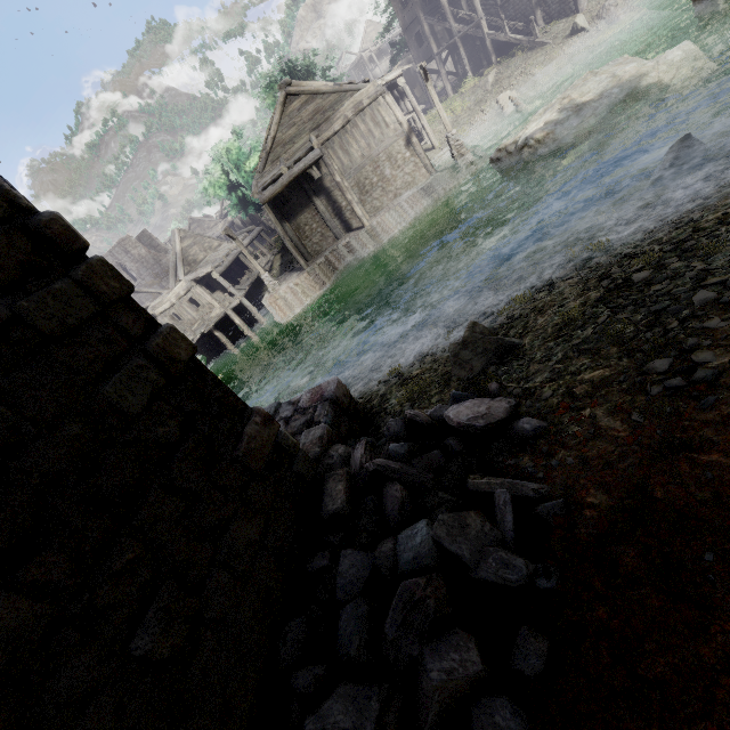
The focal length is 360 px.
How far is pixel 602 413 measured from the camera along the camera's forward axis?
12.3ft

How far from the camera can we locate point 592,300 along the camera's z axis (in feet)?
19.2

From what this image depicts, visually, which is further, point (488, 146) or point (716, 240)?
point (488, 146)

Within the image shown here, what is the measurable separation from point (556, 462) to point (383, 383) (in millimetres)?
5283

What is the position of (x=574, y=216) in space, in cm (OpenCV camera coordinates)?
(578, -411, 1009)

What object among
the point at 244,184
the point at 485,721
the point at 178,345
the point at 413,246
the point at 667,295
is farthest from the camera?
the point at 244,184

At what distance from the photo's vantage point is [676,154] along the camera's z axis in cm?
805

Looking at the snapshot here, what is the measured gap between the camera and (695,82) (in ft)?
38.6

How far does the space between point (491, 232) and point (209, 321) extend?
68.5 ft

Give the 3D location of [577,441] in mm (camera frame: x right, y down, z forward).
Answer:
(2121, 768, 3639)

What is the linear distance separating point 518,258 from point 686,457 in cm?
817

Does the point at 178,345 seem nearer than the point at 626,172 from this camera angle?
Yes

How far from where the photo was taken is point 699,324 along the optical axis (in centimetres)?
392

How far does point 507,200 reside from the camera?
14.9m

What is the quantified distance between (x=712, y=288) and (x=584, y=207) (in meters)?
7.12

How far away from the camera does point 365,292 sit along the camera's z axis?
17.7 meters

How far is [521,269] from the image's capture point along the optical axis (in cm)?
921

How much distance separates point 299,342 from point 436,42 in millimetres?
29598

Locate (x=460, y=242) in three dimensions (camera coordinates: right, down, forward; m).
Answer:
(3.83, -4.93, 14.66)

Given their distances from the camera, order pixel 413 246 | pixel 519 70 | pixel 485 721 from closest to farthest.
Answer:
1. pixel 485 721
2. pixel 413 246
3. pixel 519 70

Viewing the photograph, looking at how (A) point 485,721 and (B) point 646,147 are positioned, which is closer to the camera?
(A) point 485,721

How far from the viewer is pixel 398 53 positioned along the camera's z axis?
123ft

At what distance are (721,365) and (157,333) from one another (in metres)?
5.23
